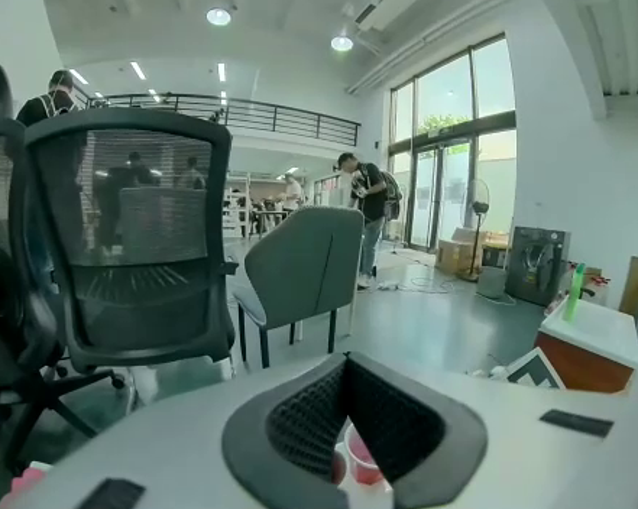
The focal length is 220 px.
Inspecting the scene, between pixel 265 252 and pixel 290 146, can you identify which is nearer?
pixel 265 252

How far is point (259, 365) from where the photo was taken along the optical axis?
1052 mm

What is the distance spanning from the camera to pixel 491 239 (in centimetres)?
286.0

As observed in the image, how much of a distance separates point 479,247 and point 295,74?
17.046ft

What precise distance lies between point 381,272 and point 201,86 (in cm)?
510.1

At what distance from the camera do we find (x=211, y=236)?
0.526 metres

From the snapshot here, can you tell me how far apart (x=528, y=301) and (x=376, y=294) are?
1.846 metres

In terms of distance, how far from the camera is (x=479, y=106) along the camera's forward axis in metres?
2.797

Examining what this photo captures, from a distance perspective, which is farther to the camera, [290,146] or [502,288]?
[290,146]

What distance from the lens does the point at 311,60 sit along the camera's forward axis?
404.3 cm

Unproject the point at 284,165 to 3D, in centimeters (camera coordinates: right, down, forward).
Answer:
(-86.1, -214.5, 504.7)

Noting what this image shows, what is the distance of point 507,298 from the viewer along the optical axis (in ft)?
6.468

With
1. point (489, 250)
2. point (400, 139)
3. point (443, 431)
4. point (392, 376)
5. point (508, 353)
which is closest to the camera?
point (443, 431)

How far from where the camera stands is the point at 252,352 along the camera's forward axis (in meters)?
1.144

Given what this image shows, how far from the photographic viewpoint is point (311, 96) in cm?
451.0

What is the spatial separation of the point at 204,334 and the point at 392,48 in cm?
565.3

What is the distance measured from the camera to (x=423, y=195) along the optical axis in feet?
14.037

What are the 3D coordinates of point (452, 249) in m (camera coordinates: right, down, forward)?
(2.005, -0.069, 2.951)

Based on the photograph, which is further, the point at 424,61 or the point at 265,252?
the point at 424,61

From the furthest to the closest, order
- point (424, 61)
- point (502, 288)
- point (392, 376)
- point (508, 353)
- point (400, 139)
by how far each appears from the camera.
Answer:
1. point (400, 139)
2. point (424, 61)
3. point (502, 288)
4. point (508, 353)
5. point (392, 376)

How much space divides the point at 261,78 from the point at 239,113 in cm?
93.2

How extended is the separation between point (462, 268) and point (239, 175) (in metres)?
4.935

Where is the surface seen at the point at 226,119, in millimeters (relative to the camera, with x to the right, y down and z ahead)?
(-1968, -2782, 3961)
